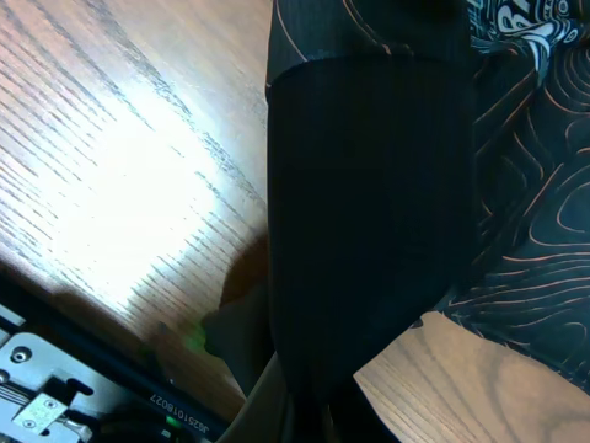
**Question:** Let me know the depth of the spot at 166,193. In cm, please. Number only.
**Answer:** 22

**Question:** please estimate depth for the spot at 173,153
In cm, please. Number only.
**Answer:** 21

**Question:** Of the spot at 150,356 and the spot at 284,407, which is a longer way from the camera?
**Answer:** spot at 150,356

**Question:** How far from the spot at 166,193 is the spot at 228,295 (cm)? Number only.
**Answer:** 7

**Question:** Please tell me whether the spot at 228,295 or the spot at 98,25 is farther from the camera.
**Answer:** spot at 228,295

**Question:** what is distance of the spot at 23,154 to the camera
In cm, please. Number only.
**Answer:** 20

